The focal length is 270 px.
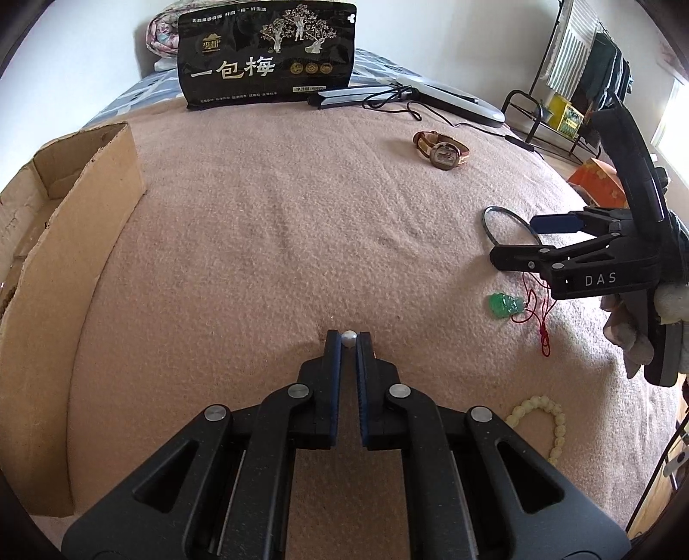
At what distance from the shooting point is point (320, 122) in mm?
270

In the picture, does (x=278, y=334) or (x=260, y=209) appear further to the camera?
(x=260, y=209)

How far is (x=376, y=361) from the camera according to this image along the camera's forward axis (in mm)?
98

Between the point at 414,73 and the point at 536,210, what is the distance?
2.660 feet

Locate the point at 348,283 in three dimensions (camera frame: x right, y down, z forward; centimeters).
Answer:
(0.2, 0.7, 14.2)

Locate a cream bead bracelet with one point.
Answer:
(544,414)

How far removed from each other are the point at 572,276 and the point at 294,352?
0.151 meters

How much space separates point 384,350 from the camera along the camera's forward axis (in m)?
0.122

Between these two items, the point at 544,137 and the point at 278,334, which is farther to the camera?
the point at 544,137

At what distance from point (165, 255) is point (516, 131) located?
229.0cm

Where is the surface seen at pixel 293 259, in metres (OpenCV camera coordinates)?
(-0.029, -0.007, 0.147)

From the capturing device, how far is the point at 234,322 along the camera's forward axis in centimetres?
11.9

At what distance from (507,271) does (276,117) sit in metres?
0.289

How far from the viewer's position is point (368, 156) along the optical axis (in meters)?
0.232

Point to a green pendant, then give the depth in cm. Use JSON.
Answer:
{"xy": [505, 305], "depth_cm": 14.6}

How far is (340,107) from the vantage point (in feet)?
1.022

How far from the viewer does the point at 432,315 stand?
138 millimetres

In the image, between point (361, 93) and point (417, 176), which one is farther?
point (361, 93)

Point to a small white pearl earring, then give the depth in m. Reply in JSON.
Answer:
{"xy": [349, 338], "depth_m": 0.120}

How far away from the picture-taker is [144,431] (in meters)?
0.077
